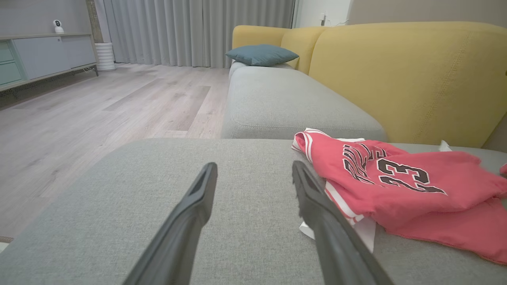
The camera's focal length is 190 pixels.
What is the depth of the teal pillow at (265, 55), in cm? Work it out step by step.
Physical size ≈ 63.2 cm
Edge pixels: (226, 55), (298, 55)
Apparent size = 298 - 226 = 72 px
Distance from the camera = focal length · physical size / apparent size = 190 · 63.2 / 72 = 166.8 cm
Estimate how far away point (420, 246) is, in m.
0.212
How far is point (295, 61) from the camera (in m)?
1.763
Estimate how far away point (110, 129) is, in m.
1.191
